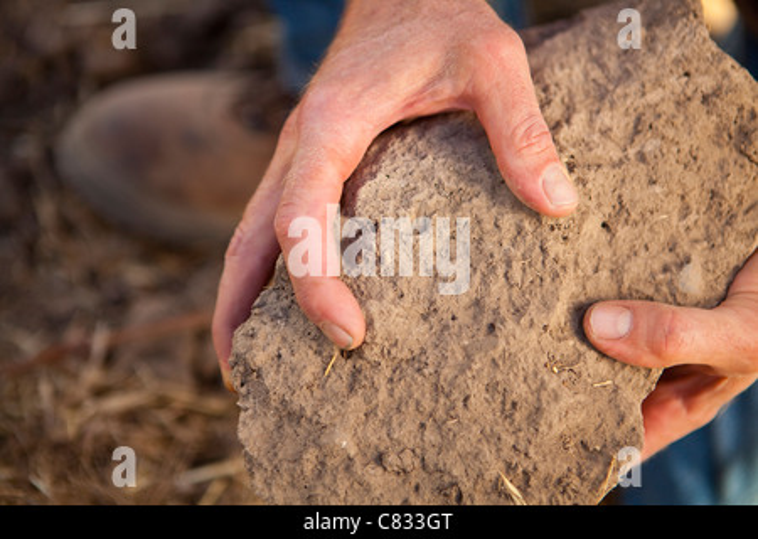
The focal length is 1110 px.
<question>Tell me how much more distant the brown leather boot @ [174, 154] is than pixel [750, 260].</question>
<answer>34.6 centimeters.</answer>
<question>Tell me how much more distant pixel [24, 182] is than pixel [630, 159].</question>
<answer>38.5 centimeters.</answer>
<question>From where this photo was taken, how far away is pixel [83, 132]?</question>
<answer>76.4 centimeters.</answer>
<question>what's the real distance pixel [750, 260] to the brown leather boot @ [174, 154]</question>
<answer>44.9 centimeters.</answer>
